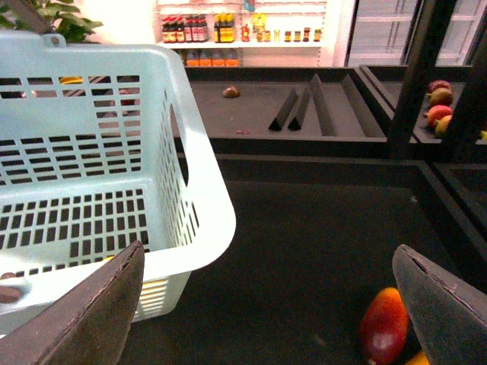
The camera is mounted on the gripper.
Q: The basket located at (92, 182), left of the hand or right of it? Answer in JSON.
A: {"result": "left"}
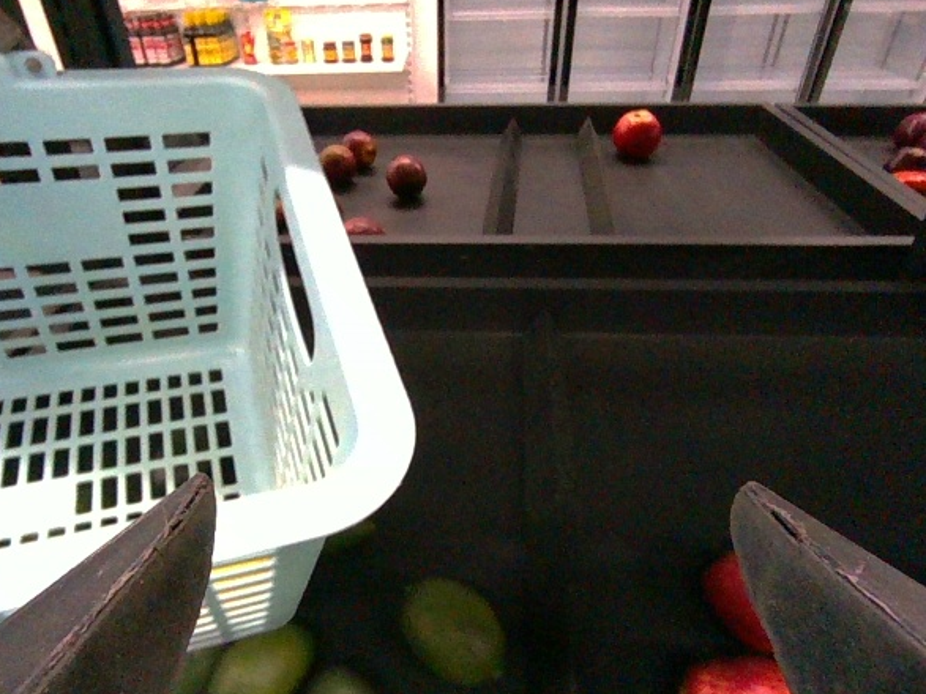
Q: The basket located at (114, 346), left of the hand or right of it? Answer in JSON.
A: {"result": "left"}
